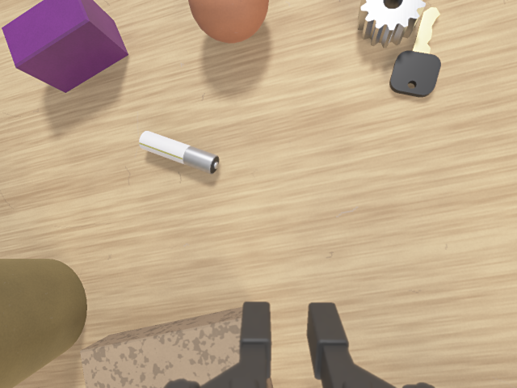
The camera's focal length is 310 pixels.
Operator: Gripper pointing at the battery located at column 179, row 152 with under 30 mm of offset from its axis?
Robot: no
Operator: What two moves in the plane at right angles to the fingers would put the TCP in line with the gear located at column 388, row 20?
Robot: right 48 mm and up 106 mm
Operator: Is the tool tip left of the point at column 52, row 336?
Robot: no
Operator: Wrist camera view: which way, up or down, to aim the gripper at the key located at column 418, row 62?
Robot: up
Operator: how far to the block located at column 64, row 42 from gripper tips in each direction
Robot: left 110 mm, up 99 mm and forward 84 mm
